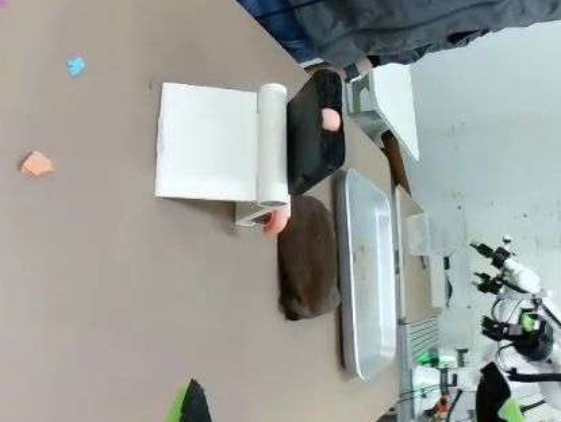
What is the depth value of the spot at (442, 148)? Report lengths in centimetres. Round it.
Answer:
About 387 cm
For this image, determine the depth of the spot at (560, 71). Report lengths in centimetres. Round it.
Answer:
About 283 cm
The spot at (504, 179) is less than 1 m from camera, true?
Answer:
No
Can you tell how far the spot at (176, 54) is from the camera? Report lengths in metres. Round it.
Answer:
About 0.44 m
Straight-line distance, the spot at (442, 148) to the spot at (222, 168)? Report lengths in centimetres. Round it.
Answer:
About 376 cm
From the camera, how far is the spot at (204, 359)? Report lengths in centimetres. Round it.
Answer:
About 43 cm
